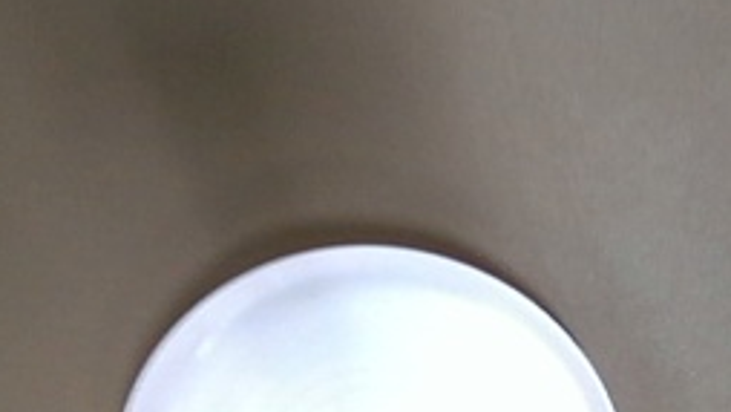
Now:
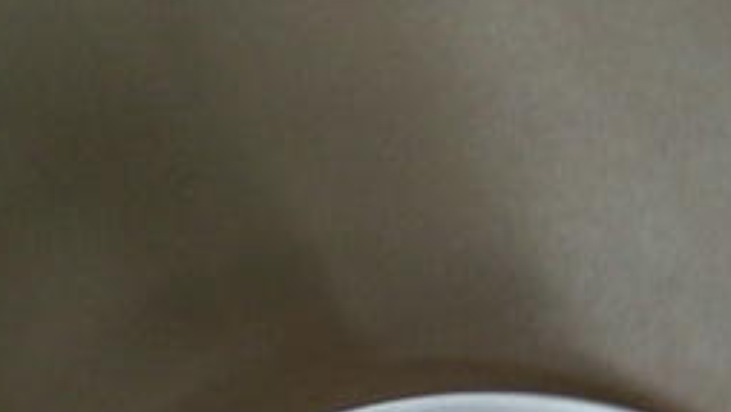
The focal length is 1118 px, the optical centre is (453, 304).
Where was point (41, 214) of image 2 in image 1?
[224, 109]
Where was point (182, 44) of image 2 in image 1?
[319, 39]
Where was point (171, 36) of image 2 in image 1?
[314, 34]
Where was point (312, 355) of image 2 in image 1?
[347, 217]
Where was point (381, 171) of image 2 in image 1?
[405, 129]
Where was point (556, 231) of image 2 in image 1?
[489, 182]
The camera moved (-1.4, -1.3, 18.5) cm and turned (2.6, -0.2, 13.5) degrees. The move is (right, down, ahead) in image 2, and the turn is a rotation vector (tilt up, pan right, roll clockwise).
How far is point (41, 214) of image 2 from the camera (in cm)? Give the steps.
In image 1: (224, 109)
Lens distortion: small
Without the rotation = (224, 109) rotated by (-2.6, 0.2, -13.5) degrees = (196, 218)
Shift in x = 196 - 41 = 155 px
Pixels from centre = 196 - 453 = -257 px
Depth = (focal length * move right - pixels from centre * move ahead) / shift = (1118 * (-1.4) - (-257) * 18.5) / 155 = (-1565.2 - (-4754.5)) / 155 = 3189.3 / 155 = 20.6 cm
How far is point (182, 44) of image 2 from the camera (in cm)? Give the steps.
In image 1: (319, 39)
Lens distortion: small
Without the rotation = (319, 39) rotated by (-2.6, 0.2, -13.5) degrees = (272, 129)
Shift in x = 272 - 182 = 90 px
Pixels from centre = 272 - 453 = -181 px
Depth = (focal length * move right - pixels from centre * move ahead) / shift = (1118 * (-1.4) - (-181) * 18.5) / 90 = (-1565.2 - (-3348.5)) / 90 = 1783.3 / 90 = 19.8 cm
